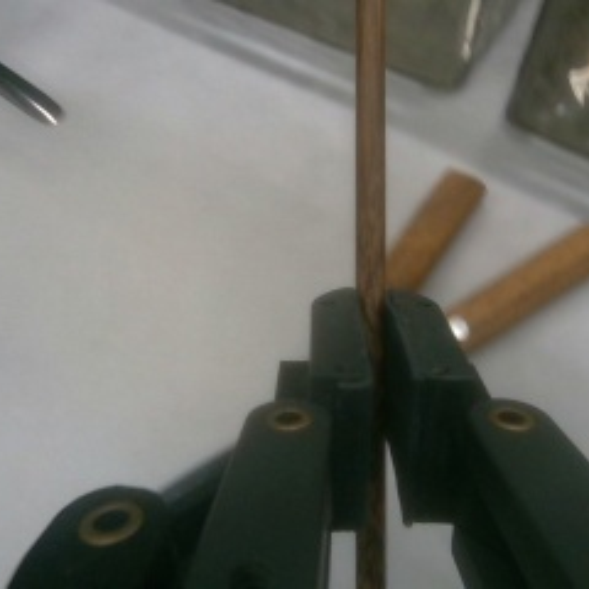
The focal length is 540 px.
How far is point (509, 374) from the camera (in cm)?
16.5
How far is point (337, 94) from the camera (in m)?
0.22
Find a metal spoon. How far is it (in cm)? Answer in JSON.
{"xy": [30, 99], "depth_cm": 22.4}
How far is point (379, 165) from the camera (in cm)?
9.2
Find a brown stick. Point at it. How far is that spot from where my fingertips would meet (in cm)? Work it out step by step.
Where the fingertips would meet: at (365, 325), depth ≈ 11.2 cm
Brown stick: at (582, 251), depth ≈ 17.0 cm
Ahead = object depth - fingertip depth = 17.0 - 11.2 = 5.8 cm
Right of the fingertips ≈ 7.4 cm
Down from the fingertips ≈ -2.0 cm
Total distance = √(ahead² + right² + down²) = √(5.8² + 7.4² + (-2.0)²) = 9.6 cm
